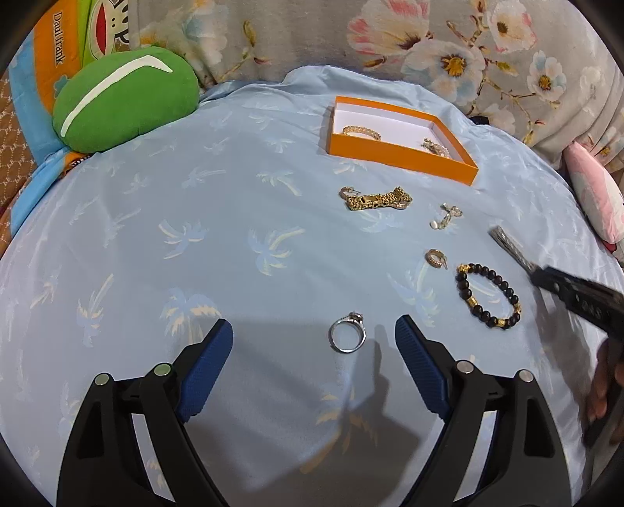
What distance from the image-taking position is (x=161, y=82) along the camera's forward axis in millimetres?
328

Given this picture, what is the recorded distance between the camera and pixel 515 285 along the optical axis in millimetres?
163

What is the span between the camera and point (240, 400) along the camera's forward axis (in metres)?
0.102

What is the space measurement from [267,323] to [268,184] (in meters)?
0.143

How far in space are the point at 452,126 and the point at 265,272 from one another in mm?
481

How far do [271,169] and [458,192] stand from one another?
0.744ft

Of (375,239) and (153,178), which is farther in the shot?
(153,178)

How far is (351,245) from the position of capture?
0.587 feet

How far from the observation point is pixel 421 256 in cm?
17.7

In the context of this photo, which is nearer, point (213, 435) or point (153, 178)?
point (213, 435)

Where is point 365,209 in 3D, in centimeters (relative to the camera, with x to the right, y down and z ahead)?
(4.8, -4.0, 21.1)

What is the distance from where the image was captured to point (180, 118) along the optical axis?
35.3 centimetres

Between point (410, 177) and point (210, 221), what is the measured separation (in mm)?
226

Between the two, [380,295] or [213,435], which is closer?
[213,435]

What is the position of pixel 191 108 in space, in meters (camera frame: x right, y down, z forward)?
(-0.262, -0.317, 0.405)

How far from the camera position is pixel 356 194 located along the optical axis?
0.225m

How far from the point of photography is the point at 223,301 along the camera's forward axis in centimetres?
13.9

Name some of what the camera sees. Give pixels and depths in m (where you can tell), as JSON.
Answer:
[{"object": "silver ring", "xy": [331, 336]}, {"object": "orange box", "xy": [401, 160], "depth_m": 0.267}, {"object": "gold bracelet", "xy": [360, 130]}, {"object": "pale blue cloth", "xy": [234, 241], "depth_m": 0.172}, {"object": "pink pillow", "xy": [596, 202]}, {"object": "printed orange bag", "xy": [58, 58]}]
